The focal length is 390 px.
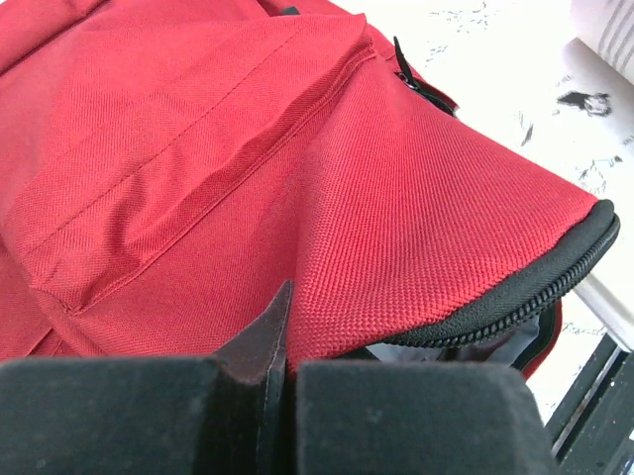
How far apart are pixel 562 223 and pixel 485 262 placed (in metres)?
0.028

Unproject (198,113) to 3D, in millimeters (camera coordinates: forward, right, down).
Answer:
(217, -68, -72)

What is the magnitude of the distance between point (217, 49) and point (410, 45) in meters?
0.238

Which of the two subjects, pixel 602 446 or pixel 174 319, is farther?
pixel 602 446

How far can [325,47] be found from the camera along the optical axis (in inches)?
8.72

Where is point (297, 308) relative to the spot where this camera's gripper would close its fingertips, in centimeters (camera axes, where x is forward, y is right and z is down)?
(-4.6, 0.1, -0.1)

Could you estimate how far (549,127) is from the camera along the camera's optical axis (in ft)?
1.337

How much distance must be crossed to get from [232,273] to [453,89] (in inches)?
12.13

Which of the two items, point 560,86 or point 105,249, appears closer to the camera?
point 105,249

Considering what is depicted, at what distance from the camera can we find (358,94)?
7.36 inches

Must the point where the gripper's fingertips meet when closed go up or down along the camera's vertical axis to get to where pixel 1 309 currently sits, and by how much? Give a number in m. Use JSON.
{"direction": "down", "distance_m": 0.026}

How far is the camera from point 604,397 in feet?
1.270

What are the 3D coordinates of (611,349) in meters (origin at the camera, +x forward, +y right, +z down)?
(0.398, 0.303, 0.112)

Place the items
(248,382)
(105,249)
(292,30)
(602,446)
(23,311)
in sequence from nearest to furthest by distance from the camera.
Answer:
(248,382) < (105,249) < (292,30) < (23,311) < (602,446)

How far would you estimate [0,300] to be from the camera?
10.06 inches

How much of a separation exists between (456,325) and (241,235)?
5.76 inches

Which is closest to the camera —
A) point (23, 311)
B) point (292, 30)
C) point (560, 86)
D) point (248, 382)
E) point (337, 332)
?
point (248, 382)

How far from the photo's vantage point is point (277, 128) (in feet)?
0.720

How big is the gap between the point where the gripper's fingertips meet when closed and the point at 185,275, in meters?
0.090

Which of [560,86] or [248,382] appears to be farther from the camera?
[560,86]

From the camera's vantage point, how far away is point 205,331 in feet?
0.643

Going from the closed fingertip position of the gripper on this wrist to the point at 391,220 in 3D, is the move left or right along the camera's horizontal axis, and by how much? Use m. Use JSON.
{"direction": "right", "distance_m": 0.029}

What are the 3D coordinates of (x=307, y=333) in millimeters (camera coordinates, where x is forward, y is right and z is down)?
(93, -3, 22)

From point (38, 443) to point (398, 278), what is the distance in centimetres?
8.6

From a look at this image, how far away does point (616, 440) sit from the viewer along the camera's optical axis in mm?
382

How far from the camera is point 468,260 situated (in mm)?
103

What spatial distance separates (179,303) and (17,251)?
85mm
